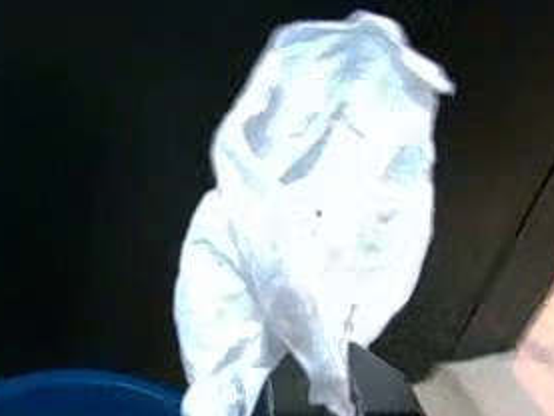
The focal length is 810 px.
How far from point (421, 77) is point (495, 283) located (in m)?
0.98

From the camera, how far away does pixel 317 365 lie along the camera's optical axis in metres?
0.09

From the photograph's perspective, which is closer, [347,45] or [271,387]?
[271,387]

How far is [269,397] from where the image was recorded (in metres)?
0.09

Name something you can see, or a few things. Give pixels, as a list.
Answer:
- crumpled white wrapper [301,221]

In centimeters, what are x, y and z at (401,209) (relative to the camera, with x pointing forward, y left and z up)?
(11.9, -1.8, 0.0)

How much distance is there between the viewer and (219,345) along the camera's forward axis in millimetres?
113

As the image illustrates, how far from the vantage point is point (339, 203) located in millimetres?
115

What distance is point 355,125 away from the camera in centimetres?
12.1

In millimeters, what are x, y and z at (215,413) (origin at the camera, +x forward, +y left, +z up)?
(107, 8, -27)

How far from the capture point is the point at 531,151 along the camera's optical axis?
0.91 metres

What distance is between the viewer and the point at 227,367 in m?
0.11

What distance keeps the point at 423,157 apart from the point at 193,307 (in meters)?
0.04

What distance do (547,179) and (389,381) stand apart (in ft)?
3.00

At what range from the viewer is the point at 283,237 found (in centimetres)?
10.9

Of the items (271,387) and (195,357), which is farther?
(195,357)

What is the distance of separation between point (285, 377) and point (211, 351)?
0.081 feet
